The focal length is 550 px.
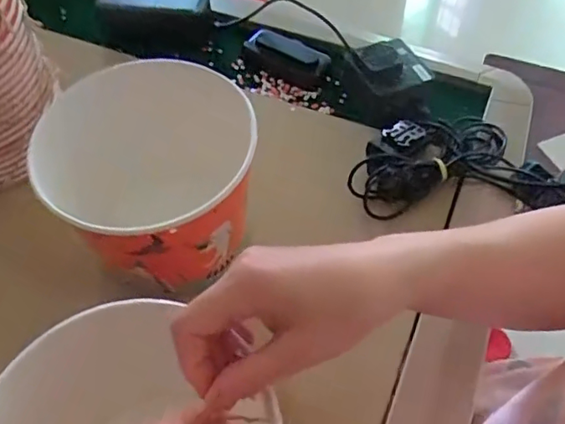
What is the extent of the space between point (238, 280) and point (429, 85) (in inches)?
15.50

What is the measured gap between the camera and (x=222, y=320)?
0.26 m

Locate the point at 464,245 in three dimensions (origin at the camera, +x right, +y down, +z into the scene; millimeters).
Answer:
(103, 19, 309)

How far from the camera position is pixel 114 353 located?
326 mm

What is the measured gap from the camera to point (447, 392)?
1.456 feet

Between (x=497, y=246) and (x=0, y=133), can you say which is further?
(x=0, y=133)

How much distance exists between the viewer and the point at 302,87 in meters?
0.64

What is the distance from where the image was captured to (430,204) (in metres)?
0.55

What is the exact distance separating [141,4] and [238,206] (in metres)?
0.37

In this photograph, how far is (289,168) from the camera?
0.60m

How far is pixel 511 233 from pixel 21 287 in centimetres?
62.0

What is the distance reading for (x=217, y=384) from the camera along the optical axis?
0.28m

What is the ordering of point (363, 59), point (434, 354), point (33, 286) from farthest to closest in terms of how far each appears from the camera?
point (33, 286) → point (363, 59) → point (434, 354)

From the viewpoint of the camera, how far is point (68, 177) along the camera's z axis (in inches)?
16.90

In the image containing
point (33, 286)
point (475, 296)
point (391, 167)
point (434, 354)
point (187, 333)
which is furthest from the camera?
point (33, 286)

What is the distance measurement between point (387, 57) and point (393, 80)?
0.03 m

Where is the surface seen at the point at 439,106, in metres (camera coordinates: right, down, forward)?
(0.167, -0.113, 0.585)

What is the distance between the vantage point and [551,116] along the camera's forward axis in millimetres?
1087

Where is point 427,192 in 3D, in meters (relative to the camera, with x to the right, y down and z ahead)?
(0.144, -0.020, 0.544)

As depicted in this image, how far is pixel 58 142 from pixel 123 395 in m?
0.21

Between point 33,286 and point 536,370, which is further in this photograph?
point 33,286

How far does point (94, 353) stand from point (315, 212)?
330 millimetres

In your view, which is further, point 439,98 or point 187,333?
point 439,98
